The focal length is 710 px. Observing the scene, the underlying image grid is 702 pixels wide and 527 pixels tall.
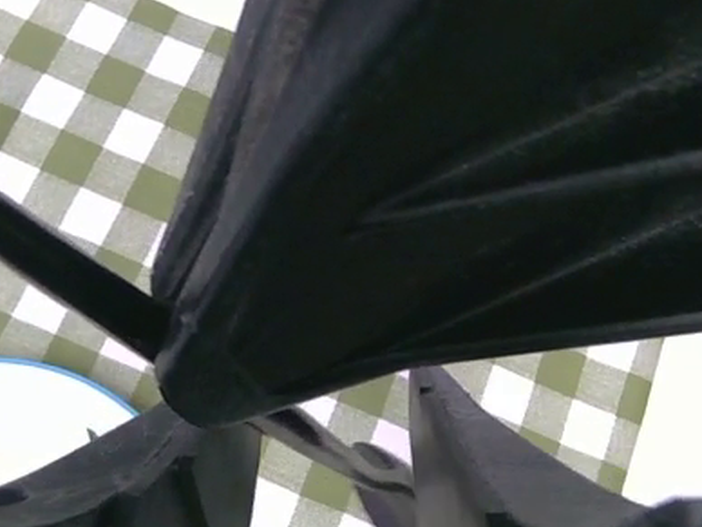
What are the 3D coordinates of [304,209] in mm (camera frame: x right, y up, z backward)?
(-4, 5, -65)

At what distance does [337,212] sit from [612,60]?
1.09 inches

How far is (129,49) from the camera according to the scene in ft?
1.305

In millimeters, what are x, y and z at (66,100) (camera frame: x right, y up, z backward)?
(-154, 88, -385)

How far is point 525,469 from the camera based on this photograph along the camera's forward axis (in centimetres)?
8.3

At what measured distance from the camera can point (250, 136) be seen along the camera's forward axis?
2.70 inches

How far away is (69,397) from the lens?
332 millimetres

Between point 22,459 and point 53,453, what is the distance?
0.014 metres

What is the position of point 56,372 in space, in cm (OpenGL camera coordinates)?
(-13.7, -5.1, -32.8)

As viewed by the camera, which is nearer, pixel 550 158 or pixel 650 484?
pixel 550 158

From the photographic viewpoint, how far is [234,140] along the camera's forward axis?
3.09 inches

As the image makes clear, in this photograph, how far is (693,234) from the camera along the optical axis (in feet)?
0.255

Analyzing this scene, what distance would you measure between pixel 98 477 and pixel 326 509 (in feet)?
0.938

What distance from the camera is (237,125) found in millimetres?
78

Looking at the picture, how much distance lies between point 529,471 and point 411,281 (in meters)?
0.027

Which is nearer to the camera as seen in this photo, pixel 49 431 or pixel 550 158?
pixel 550 158

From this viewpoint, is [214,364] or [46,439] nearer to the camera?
[214,364]

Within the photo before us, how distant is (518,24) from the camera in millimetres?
56

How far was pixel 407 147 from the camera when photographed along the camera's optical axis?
6.3 centimetres

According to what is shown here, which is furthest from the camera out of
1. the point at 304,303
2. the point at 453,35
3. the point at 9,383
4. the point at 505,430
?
the point at 9,383

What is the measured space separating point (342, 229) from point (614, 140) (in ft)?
0.088

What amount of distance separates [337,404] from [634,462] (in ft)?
0.534

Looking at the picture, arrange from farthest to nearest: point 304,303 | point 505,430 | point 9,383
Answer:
point 9,383
point 505,430
point 304,303
